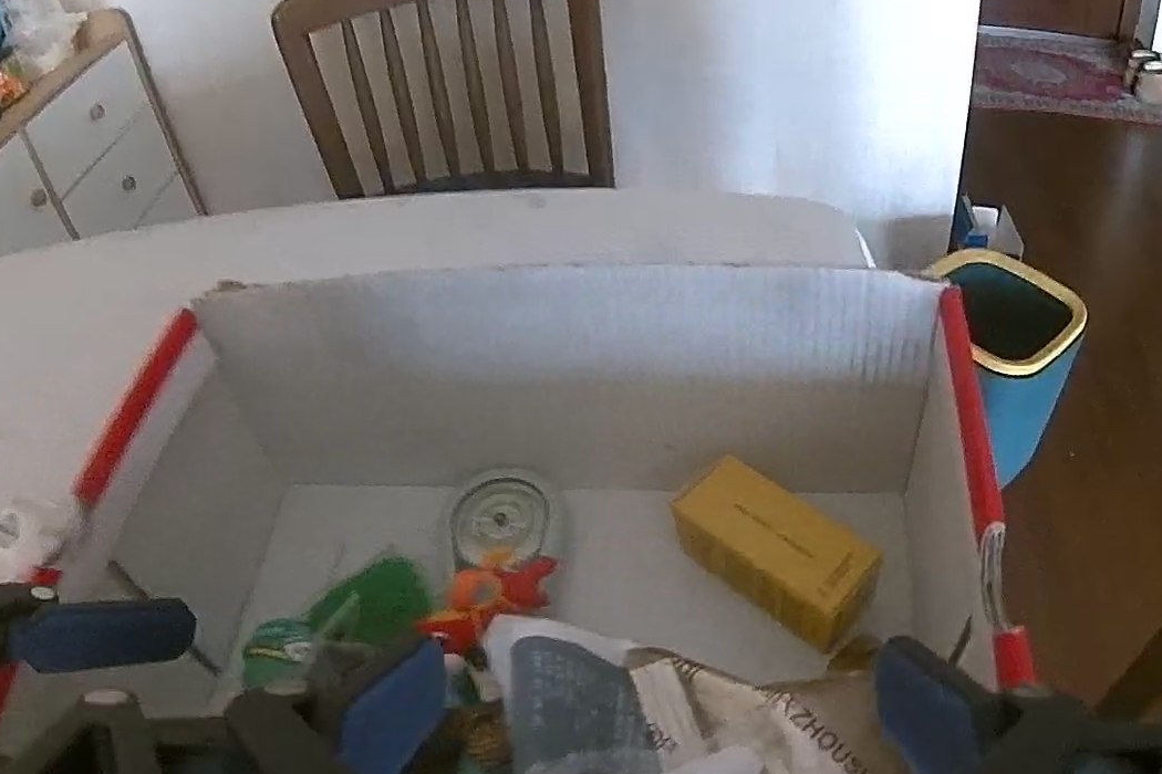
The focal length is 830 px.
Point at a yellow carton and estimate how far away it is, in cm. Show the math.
Location: (802, 567)
Edge pixels: (689, 486), (861, 609)
Span in the image = √((861 - 689)² + (609 - 486)²) = 211 px
True span ≈ 7.3 cm
Depth = focal length × true span / span in the image = 830 × 7.3 / 211 = 28.7 cm
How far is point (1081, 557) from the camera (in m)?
1.125
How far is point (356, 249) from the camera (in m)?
0.471
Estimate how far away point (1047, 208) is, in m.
1.724
